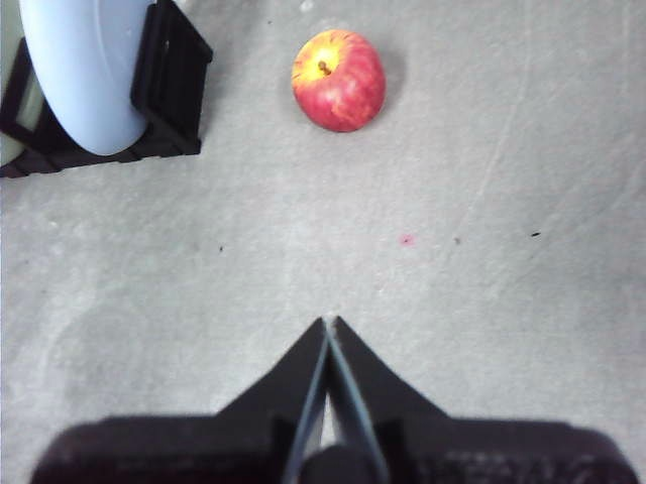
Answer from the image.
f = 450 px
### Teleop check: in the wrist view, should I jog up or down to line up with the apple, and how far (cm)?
6.7 cm up.

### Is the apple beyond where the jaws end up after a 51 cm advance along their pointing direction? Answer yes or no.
No.

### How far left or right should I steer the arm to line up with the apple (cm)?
0.6 cm right.

